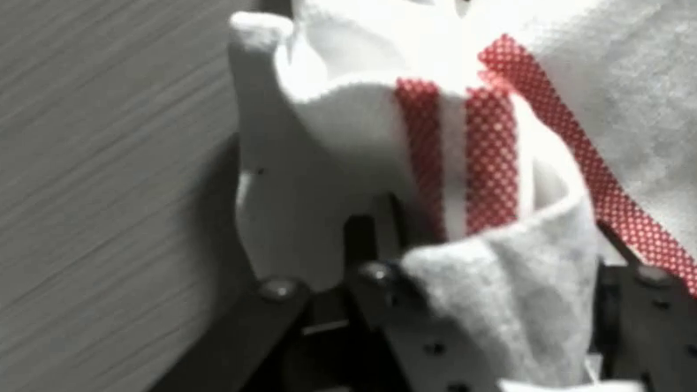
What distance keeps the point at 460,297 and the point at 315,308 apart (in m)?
0.027

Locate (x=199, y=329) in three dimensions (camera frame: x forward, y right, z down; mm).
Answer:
(199, -45, 41)

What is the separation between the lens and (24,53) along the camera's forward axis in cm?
19.2

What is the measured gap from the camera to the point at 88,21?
0.621ft

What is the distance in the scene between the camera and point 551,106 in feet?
0.527

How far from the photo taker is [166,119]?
0.625 ft

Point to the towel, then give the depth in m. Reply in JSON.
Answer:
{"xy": [516, 290], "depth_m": 0.119}

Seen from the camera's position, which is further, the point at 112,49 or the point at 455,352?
the point at 112,49

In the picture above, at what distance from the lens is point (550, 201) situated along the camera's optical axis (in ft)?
0.416

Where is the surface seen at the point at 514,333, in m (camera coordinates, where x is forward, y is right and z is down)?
(0.119, 0.030, 0.025)

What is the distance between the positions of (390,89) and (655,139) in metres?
0.088

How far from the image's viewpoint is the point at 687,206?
0.180m

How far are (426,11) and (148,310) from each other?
0.121 m

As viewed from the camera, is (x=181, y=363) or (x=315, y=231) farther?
(x=315, y=231)

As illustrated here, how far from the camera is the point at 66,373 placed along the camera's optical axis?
20.6 cm

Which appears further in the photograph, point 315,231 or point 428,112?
point 315,231

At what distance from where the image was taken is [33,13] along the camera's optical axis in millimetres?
190

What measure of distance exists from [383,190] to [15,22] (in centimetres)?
12.4
